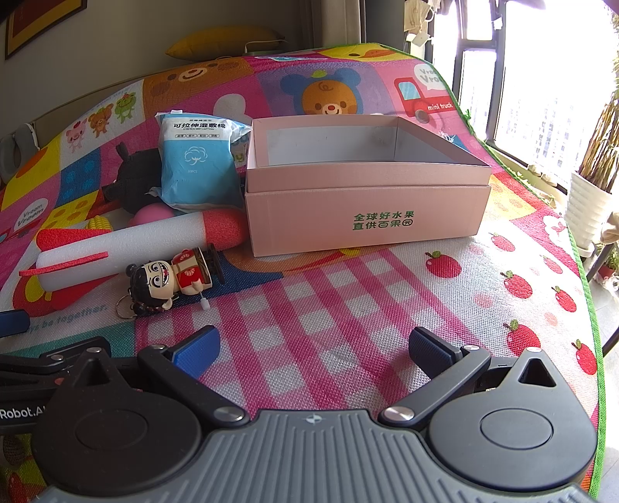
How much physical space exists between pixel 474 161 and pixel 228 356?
22.4 centimetres

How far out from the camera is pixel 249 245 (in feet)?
0.717

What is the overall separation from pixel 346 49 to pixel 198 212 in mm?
582

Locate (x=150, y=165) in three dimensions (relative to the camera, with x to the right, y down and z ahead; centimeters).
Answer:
(-15.2, -9.0, 22.7)

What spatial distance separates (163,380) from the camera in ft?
0.217

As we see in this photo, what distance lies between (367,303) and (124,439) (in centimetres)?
14.9

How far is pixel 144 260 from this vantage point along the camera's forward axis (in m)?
0.170

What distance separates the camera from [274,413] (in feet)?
0.187

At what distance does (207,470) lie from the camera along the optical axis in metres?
0.038

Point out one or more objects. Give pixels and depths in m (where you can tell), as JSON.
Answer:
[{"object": "rocket", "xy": [128, 244], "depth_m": 0.163}, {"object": "yellow cushion", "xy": [224, 41], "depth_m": 0.744}, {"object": "yellow corn toy", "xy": [99, 223]}, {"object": "doll", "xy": [174, 277], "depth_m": 0.162}, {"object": "open pink box", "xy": [364, 217], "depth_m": 0.200}, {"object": "potted plant", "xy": [592, 194]}]

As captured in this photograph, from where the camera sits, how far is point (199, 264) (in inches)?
6.52

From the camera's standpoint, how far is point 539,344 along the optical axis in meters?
0.136

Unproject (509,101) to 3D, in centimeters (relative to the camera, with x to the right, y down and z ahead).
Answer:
(169.9, -138.7, 177.5)

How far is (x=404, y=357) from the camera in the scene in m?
0.139

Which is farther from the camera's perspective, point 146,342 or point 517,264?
point 517,264

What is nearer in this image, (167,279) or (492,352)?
(492,352)

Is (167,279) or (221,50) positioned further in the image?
(221,50)

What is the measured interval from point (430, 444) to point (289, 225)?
0.165 m
